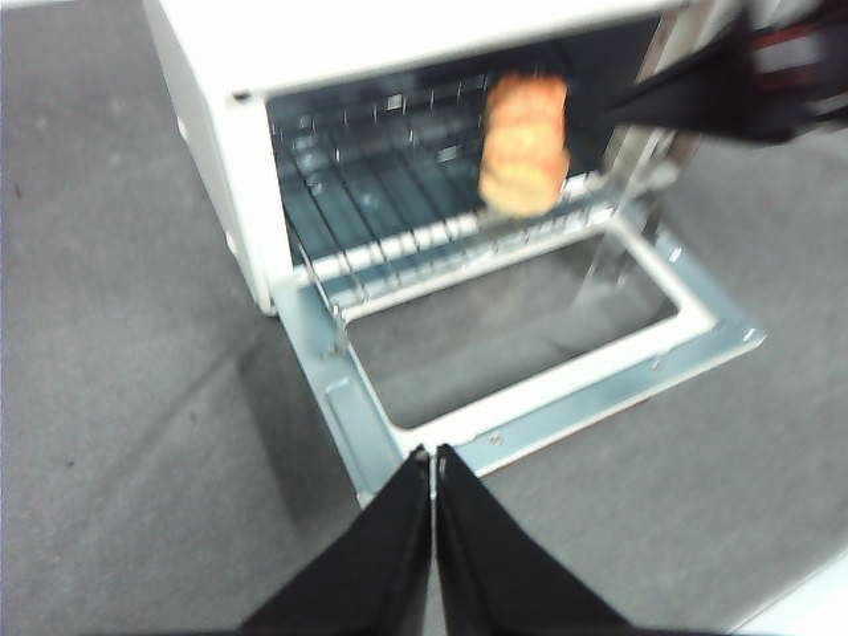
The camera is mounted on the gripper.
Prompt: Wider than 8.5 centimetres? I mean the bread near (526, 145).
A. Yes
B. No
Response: B

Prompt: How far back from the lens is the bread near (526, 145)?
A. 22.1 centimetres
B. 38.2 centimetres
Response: B

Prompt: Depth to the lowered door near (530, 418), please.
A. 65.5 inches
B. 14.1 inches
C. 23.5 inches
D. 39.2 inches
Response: B

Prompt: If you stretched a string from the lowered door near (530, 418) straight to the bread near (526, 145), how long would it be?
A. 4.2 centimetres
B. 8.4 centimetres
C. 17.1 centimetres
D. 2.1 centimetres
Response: C

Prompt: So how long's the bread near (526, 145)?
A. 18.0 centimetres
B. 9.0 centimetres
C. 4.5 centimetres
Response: B

